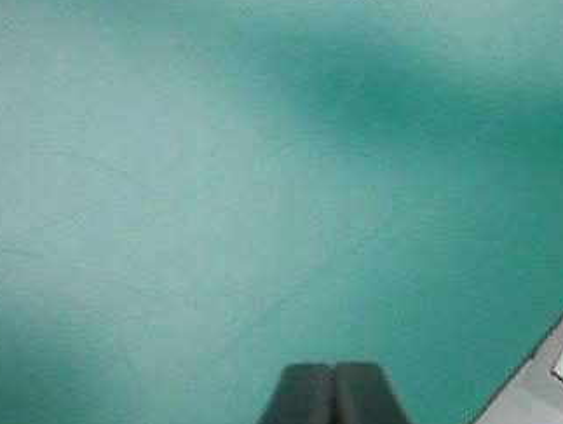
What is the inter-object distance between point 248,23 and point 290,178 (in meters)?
0.067

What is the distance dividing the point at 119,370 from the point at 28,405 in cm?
3.3

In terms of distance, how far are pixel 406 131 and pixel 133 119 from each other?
11.9cm

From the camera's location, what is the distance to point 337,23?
1.221ft

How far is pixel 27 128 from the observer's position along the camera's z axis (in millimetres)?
327

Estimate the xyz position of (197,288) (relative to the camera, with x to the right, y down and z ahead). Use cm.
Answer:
(-3.2, 3.0, 33.9)

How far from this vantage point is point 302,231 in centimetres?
35.5

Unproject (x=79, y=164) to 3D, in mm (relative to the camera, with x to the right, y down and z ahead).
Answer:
(-76, -18, 331)

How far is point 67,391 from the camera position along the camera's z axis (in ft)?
1.050

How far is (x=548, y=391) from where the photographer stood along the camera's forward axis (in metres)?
0.574

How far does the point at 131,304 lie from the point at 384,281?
10.6 cm

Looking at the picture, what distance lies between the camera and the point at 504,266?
0.383 m

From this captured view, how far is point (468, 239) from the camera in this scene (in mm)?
379

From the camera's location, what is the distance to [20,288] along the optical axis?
12.57 inches

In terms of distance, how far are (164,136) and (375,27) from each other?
0.354ft

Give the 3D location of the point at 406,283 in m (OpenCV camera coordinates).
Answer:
(0.054, 0.031, 0.367)

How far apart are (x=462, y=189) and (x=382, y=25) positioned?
81 mm

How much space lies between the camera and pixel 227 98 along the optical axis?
0.352 meters
